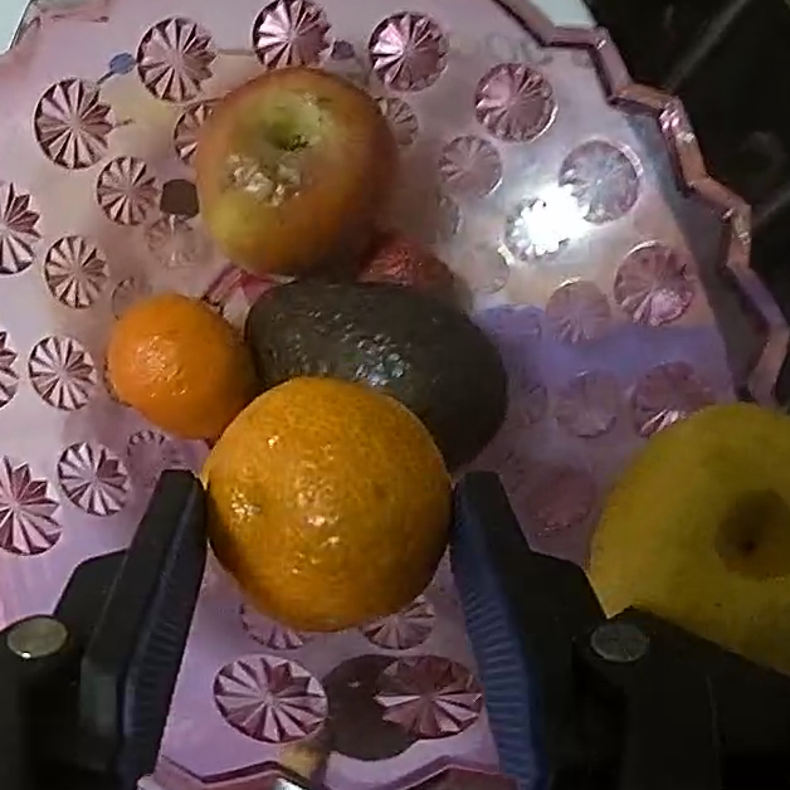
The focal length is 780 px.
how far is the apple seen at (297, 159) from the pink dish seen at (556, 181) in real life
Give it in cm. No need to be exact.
roughly 11 centimeters
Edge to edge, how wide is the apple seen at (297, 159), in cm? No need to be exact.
roughly 6 centimeters
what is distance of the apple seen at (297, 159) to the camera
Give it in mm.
roughly 224 millimeters
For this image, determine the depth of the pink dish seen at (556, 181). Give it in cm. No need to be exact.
roughly 27 centimeters
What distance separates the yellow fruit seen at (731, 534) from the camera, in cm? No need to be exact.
roughly 14 centimeters
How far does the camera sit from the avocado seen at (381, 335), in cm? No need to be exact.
roughly 22 centimeters
